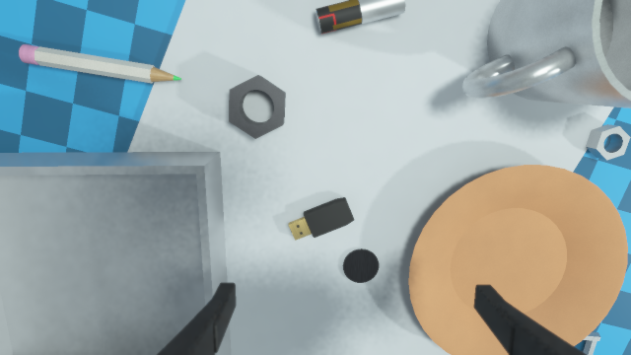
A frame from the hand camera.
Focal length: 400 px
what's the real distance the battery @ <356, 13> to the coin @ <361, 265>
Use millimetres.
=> 161 mm
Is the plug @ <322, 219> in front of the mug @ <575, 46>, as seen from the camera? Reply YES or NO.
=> NO
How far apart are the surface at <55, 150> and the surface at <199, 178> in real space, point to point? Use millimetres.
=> Estimated: 111 mm.
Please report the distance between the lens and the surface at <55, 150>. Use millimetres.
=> About 252 mm from the camera.
